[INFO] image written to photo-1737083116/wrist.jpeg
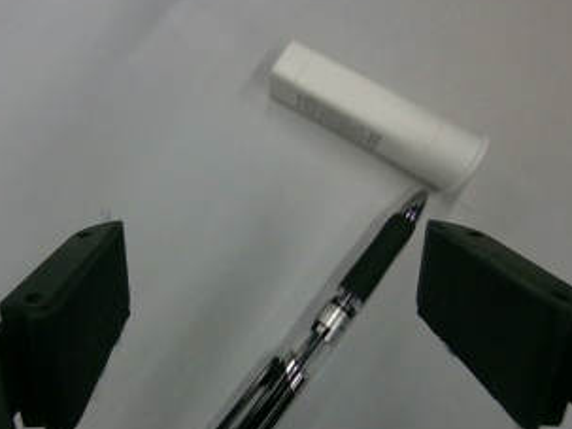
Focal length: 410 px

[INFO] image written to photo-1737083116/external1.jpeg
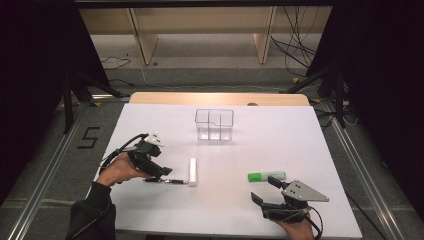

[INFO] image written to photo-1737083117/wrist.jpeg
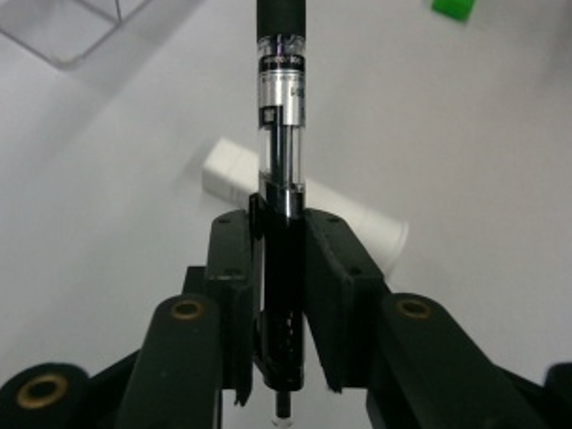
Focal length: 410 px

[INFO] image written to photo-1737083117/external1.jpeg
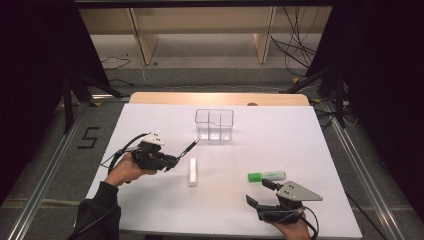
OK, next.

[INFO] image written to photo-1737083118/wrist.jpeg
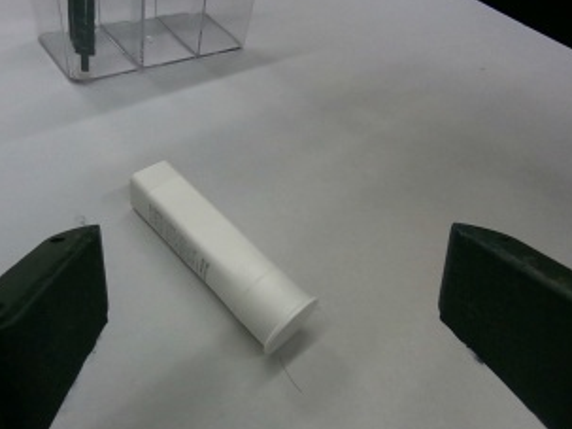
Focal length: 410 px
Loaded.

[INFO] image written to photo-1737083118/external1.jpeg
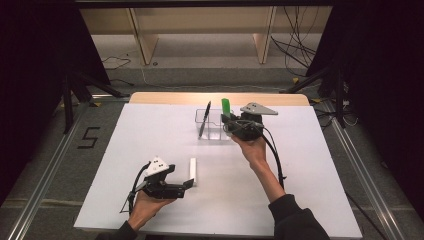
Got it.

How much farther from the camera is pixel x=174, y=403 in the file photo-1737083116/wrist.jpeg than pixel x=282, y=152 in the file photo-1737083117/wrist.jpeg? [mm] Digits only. 69
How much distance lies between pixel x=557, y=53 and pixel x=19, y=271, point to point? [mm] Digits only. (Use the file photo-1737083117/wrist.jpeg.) 332
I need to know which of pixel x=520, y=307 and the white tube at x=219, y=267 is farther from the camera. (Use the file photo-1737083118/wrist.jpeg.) white tube at x=219, y=267
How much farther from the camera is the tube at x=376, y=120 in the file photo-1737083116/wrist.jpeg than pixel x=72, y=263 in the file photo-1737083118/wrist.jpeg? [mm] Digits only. 90
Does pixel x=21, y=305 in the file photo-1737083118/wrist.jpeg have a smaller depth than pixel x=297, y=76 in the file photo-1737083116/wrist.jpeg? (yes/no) Yes.
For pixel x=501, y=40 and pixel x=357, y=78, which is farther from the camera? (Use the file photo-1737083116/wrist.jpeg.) pixel x=501, y=40
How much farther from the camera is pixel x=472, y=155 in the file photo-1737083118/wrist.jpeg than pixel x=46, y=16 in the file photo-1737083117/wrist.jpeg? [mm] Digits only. 79
